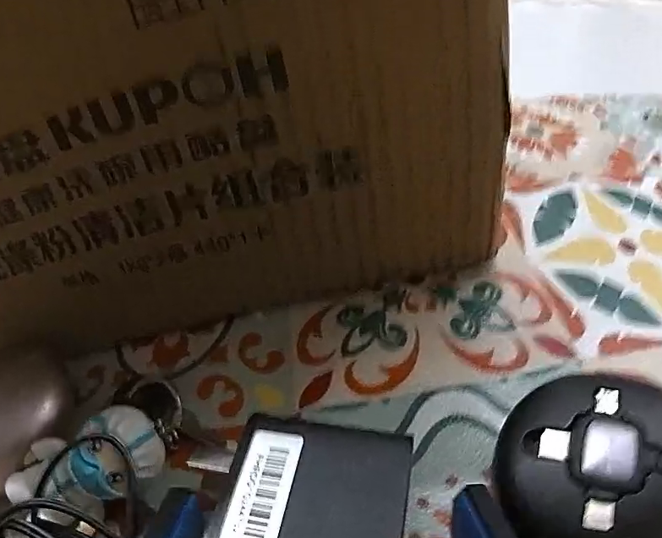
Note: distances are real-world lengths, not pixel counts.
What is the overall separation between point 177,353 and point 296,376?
4.7 cm

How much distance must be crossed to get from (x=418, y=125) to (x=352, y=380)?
8.0 cm

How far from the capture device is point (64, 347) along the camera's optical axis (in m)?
0.180

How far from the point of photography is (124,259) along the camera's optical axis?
0.519 feet

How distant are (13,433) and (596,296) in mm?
204

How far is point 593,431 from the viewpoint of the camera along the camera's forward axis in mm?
107

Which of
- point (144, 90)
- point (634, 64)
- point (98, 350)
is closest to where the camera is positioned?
point (144, 90)

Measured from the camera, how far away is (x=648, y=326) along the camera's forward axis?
15.7 cm

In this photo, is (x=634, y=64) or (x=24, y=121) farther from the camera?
(x=634, y=64)

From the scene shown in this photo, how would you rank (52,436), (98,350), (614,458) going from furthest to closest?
(98,350) → (52,436) → (614,458)

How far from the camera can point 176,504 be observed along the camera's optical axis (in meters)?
0.095

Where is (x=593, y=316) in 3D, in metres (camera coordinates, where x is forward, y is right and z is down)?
(0.164, 0.091, 0.014)

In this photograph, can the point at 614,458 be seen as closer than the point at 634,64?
Yes

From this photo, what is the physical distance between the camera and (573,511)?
3.74 inches

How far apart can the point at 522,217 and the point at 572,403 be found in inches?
4.33

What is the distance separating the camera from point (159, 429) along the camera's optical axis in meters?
0.143

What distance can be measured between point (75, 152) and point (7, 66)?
0.032m

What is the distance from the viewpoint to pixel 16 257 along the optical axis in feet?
0.485

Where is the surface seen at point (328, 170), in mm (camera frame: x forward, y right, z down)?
(149, -1, -28)

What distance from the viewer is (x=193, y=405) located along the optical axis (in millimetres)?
162

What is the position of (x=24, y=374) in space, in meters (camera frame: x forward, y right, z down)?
(0.153, -0.105, 0.032)

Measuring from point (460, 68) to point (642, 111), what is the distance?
0.220m

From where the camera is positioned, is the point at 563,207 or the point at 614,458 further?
the point at 563,207
